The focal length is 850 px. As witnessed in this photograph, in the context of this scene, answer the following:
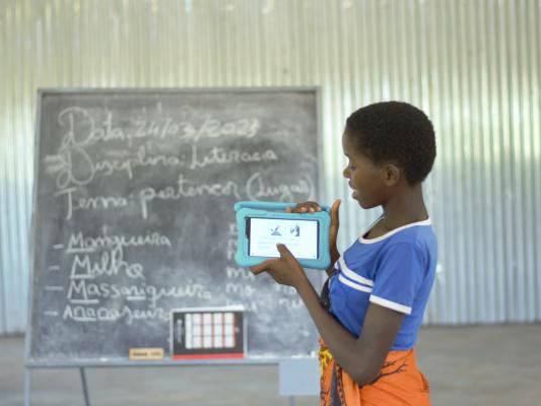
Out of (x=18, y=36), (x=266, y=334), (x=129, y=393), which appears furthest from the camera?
(x=18, y=36)

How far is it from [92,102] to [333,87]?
338 centimetres

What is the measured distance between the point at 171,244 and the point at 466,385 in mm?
2206

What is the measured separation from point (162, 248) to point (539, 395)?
234 centimetres

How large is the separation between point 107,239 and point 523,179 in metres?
4.25

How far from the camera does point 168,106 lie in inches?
136

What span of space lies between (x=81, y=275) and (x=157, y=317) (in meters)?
0.35

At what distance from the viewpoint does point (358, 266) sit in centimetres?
135

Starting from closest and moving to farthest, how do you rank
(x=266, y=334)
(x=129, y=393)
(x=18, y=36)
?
1. (x=266, y=334)
2. (x=129, y=393)
3. (x=18, y=36)

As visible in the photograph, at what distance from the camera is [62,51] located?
654 cm

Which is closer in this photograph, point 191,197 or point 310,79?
point 191,197

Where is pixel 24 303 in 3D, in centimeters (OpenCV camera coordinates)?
(-191, 78, 656)

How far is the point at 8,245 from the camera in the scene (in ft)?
21.5

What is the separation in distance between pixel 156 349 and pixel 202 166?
74cm

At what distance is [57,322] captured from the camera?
131 inches

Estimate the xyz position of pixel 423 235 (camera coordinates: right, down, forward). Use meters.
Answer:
(0.24, 0.05, 1.33)

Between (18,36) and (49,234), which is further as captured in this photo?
(18,36)

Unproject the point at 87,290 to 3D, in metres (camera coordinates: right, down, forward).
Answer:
(-0.72, 0.35, 3.33)

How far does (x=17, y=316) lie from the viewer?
6.54 meters

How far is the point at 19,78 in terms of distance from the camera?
6.55 m

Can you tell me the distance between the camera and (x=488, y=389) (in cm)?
464

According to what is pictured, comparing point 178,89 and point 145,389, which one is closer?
point 178,89

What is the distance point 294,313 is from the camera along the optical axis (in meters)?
3.29
